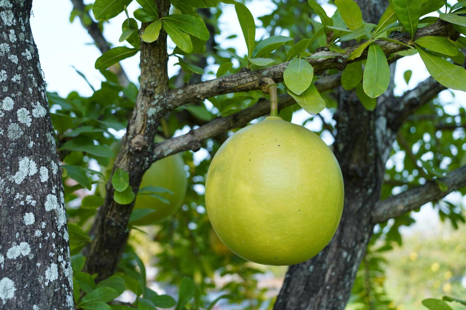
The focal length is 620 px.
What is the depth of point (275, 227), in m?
0.78
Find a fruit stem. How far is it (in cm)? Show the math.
Location: (273, 100)
Endpoints: (272, 84), (274, 115)
Size in the image = sqrt((274 - 272)**2 + (115 - 84)**2) = 31 px
Real size ~ 4.5 cm
Depth = focal length * real size / size in the image = 620 * 4.5 / 31 = 90.0 cm
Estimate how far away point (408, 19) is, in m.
0.80
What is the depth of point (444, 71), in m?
0.80
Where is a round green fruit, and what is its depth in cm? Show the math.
Location: (274, 193)
Endpoints: (264, 120), (285, 264)
Size in the image = sqrt((285 - 264)**2 + (264 - 120)**2) = 146 px
Real size ~ 18.7 cm
Depth = focal length * real size / size in the image = 620 * 18.7 / 146 = 79.4 cm
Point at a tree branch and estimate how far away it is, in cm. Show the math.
Location: (276, 71)
Endpoints: (165, 98), (454, 28)
Size in the image = sqrt((454 - 165)**2 + (98 - 28)**2) = 297 px
Real size ~ 42.3 cm
Depth = focal length * real size / size in the image = 620 * 42.3 / 297 = 88.3 cm
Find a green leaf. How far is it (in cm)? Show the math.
Location: (246, 26)
Endpoints: (241, 3), (251, 57)
Size in the image = sqrt((251 - 241)**2 + (57 - 3)**2) = 55 px
Real size ~ 8.0 cm
Depth = focal length * real size / size in the image = 620 * 8.0 / 55 = 90.2 cm
